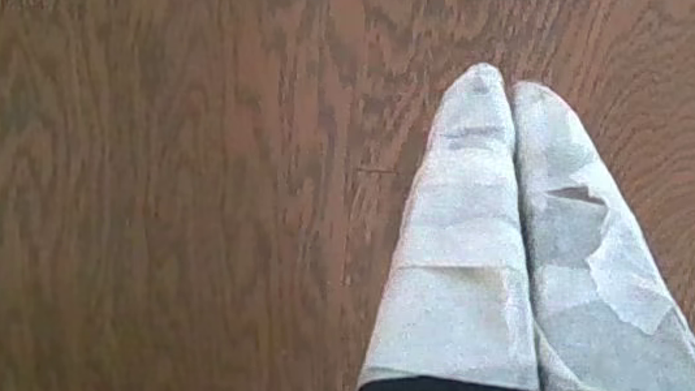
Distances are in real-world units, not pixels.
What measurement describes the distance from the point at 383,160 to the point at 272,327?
0.134 metres

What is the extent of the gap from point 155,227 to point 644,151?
331mm

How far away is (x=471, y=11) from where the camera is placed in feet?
1.788

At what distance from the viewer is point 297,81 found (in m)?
0.559

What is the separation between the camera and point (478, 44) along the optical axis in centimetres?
54.6

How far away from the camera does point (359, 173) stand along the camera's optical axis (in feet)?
1.844

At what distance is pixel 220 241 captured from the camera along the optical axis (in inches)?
22.57

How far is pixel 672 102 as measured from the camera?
0.541 metres

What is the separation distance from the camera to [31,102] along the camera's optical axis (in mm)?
575

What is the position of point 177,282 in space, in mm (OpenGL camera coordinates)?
(-111, -57, -578)

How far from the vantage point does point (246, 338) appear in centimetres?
57.8

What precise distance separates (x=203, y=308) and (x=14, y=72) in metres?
0.200

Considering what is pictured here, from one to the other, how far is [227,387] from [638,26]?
36.6 centimetres

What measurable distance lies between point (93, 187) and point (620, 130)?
0.353 m

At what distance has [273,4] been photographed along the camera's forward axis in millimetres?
556

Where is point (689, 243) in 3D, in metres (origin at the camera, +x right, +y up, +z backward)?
(0.233, -0.032, -0.551)

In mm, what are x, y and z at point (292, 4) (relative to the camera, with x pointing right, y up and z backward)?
(-35, 126, -555)

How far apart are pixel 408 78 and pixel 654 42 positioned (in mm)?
166
